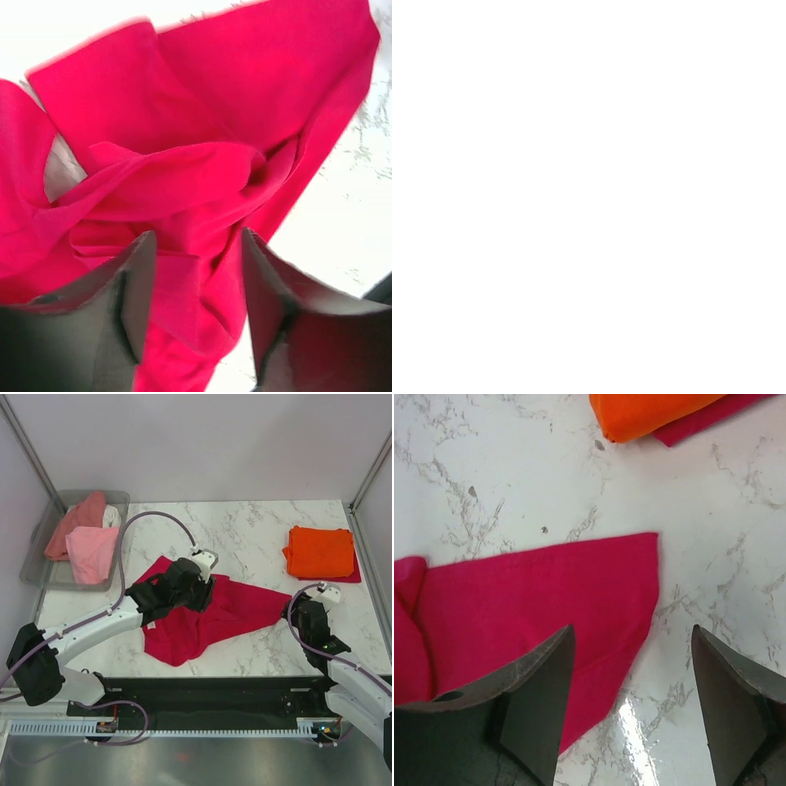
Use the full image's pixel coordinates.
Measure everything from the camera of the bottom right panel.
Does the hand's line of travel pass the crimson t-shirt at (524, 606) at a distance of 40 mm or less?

No.

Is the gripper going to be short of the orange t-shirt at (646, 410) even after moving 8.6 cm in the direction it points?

Yes.

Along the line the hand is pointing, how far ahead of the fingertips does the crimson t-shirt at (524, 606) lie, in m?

Approximately 0.068 m.

